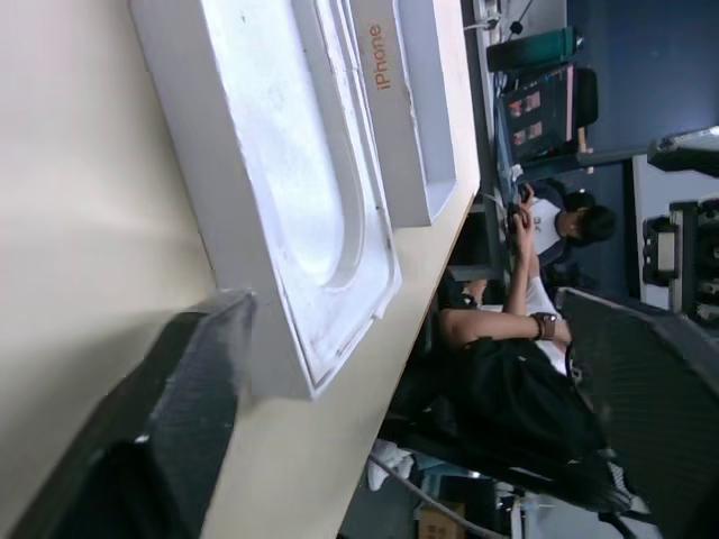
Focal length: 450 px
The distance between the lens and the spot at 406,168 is 24.1cm.
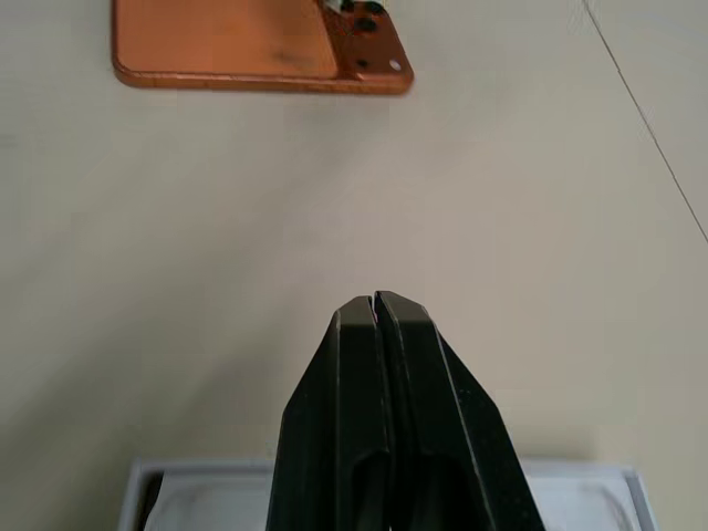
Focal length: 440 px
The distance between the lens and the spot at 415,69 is 28.6cm.
